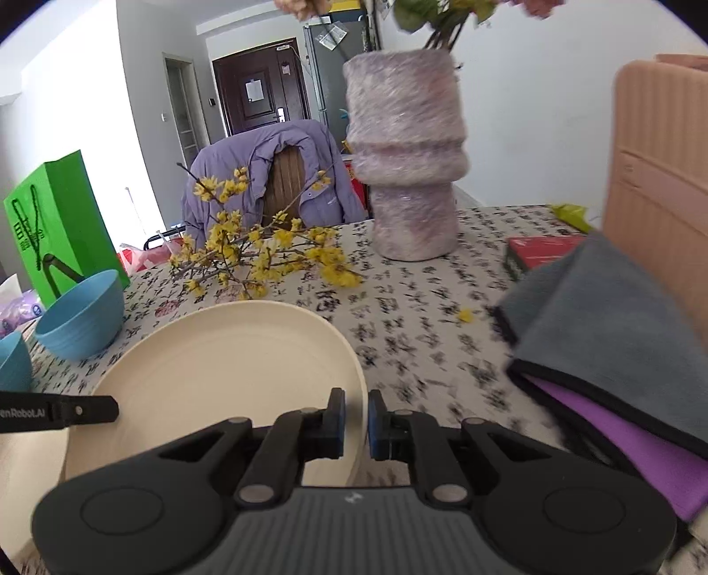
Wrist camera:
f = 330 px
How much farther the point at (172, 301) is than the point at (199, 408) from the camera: 21.5 centimeters.
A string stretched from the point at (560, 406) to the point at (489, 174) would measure 89.3 centimeters.
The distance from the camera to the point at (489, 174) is 86.4 centimeters.
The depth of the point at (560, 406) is 16.8 centimeters.
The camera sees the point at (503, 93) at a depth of 62.4 centimeters.
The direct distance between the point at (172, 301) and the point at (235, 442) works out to 39.7 centimeters.
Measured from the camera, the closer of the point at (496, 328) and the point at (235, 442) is the point at (235, 442).
